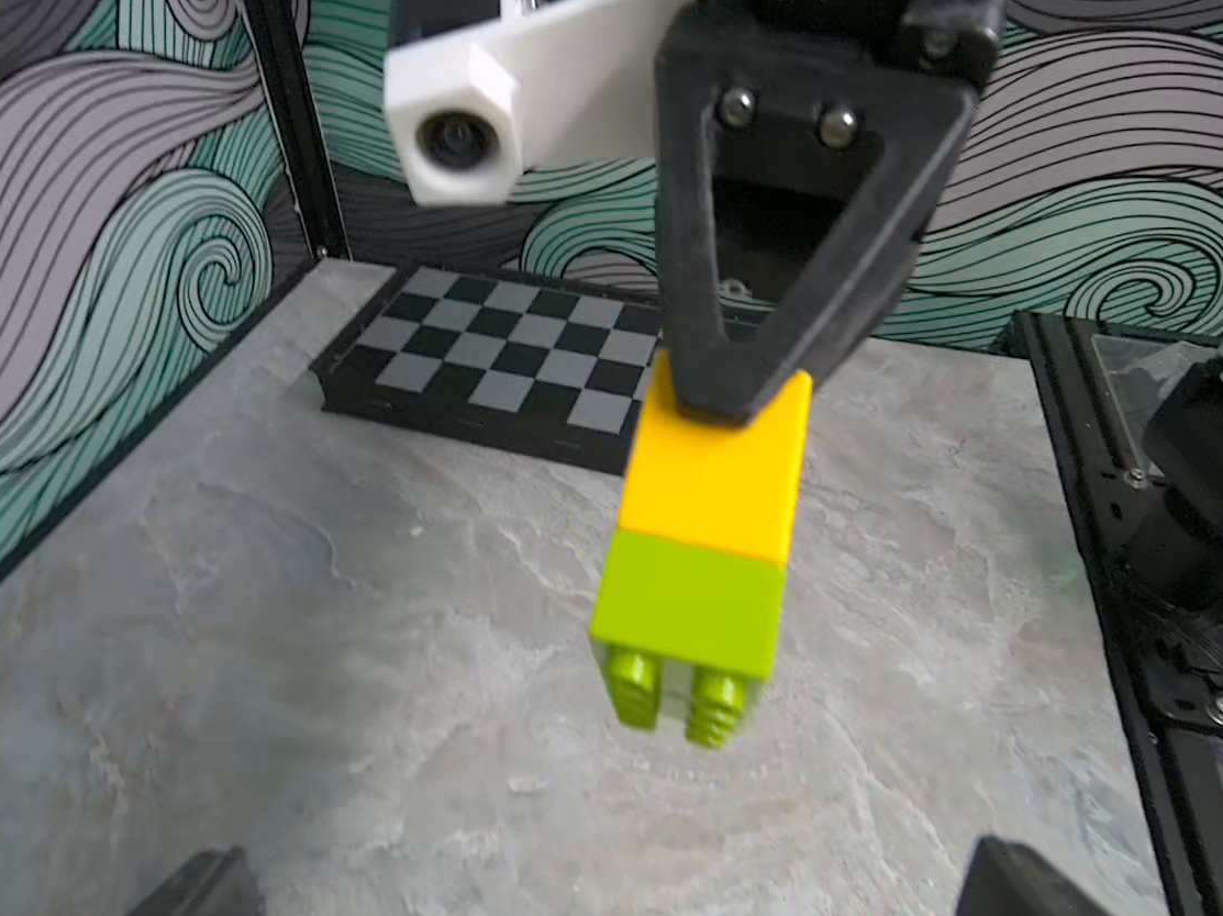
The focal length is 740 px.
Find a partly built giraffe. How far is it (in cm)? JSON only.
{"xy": [705, 518], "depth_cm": 14.3}
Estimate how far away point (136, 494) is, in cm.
54.7
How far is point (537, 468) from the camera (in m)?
0.568
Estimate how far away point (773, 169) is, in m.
0.171
